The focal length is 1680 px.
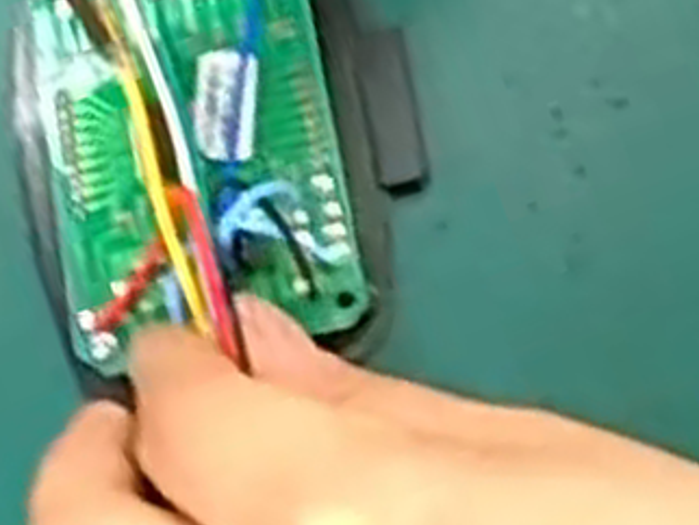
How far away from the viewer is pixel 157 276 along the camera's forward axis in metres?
0.284

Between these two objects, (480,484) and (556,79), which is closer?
(480,484)

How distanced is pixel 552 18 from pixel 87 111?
85mm

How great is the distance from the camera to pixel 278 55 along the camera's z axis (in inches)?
11.59

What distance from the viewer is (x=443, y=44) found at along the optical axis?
302 mm

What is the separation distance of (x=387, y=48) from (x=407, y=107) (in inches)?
0.45

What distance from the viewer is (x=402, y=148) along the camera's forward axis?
0.296 meters

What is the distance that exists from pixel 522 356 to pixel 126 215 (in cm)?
7.2

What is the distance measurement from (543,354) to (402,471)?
0.274ft

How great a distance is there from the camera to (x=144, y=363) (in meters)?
0.253

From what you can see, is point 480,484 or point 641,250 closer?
point 480,484

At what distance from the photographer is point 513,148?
298 millimetres

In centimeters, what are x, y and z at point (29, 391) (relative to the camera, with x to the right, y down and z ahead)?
(-5.5, 2.2, 29.2)

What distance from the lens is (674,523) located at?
0.224m

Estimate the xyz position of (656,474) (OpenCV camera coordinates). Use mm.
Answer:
(43, 29, 235)

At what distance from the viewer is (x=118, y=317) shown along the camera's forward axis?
0.930 ft

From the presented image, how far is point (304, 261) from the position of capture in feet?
0.933

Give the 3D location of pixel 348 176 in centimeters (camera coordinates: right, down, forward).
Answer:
(0.0, -1.5, 29.1)

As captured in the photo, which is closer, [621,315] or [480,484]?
[480,484]

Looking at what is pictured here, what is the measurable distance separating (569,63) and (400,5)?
3.2cm
